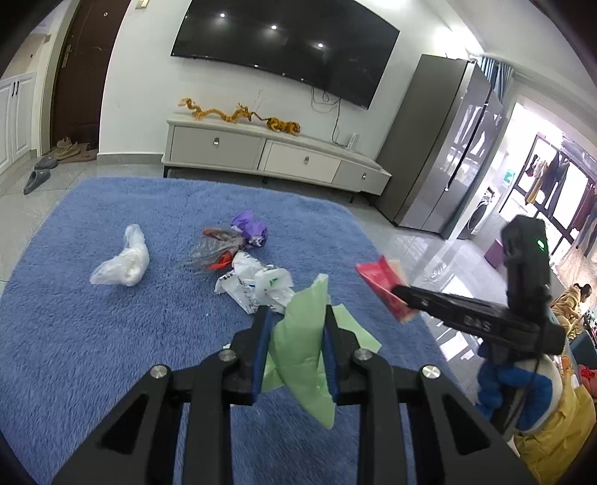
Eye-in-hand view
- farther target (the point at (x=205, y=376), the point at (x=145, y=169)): point at (x=145, y=169)
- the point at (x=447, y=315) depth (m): 0.14
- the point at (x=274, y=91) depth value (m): 1.36
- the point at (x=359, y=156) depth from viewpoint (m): 1.83
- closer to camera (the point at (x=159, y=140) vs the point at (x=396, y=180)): point at (x=159, y=140)
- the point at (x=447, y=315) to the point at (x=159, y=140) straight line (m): 1.80
